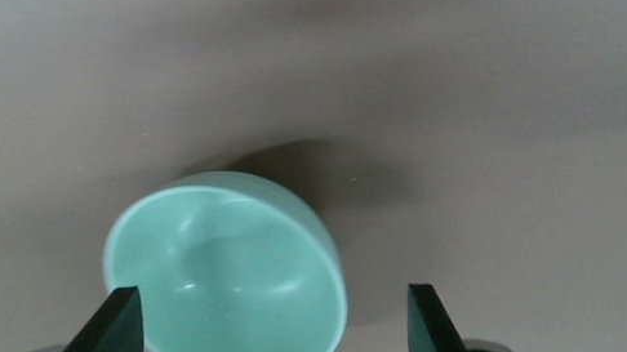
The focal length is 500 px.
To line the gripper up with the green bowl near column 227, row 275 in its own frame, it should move 3.8 centimetres left and 5.8 centimetres down.
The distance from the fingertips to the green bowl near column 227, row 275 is 16.1 centimetres.
